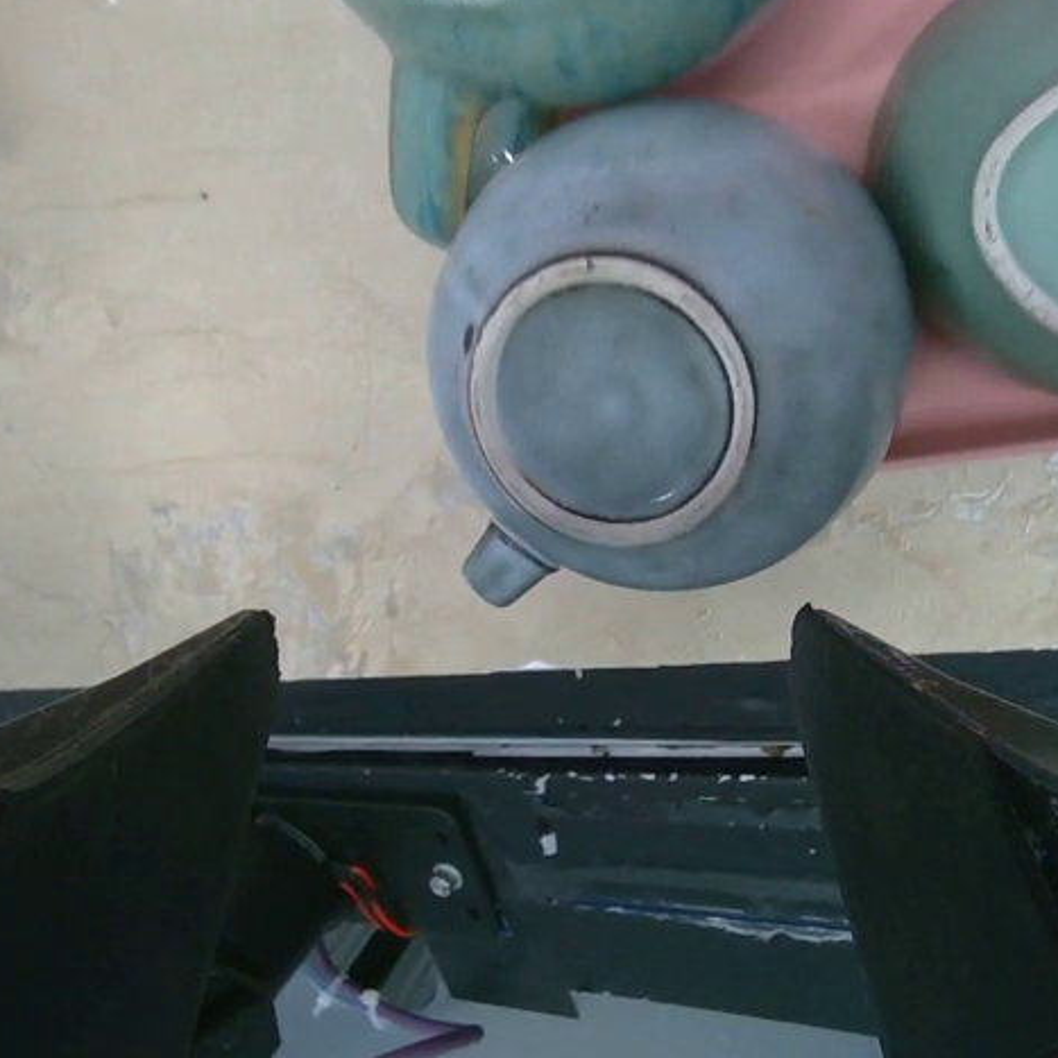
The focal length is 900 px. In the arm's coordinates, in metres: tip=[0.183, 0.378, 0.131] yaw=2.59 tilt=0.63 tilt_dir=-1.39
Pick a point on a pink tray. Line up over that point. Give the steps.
Pink tray: pixel (818, 62)
Where the gripper would land: (600, 565)
Gap right in the picture ≈ 0.017 m
Gap up in the picture ≈ 0.091 m
Picture right, in the arm's axes = (cos(yaw), sin(yaw)) = (cos(2.59), sin(2.59)) = (-0.852, 0.524)
Picture up, in the arm's axes = (-sin(yaw), cos(yaw)) = (-0.524, -0.852)
Move = gap right × picture right + gap up × picture up = 0.017 × (-0.852, 0.524) + 0.091 × (-0.524, -0.852) = (-0.062, -0.069) m
Target = tip + move = (0.183, 0.378) + (-0.062, -0.069) = (0.121, 0.309) m
Distance to move = √((-0.062)² + (-0.069)²) = 0.093 m
Already lined up (within 0.02 m)? 0.093 ≥ 0.02, so no
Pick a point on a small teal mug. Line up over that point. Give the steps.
Small teal mug: pixel (501, 50)
Where the gripper would land: (600, 565)
Gap right in the picture ≈ -0.020 m
Gap up in the picture ≈ 0.090 m
Picture right, in the arm's axes = (cos(yaw), sin(yaw)) = (cos(2.59), sin(2.59)) = (-0.852, 0.524)
Picture up, in the arm's axes = (-sin(yaw), cos(yaw)) = (-0.524, -0.852)
Move = gap right × picture right + gap up × picture up = -0.020 × (-0.852, 0.524) + 0.090 × (-0.524, -0.852) = (-0.030, -0.087) m
Target = tip + move = (0.183, 0.378) + (-0.030, -0.087) = (0.153, 0.291) m
Distance to move = √((-0.030)² + (-0.087)²) = 0.092 m
Already lined up (within 0.02 m)? 0.092 ≥ 0.02, so no
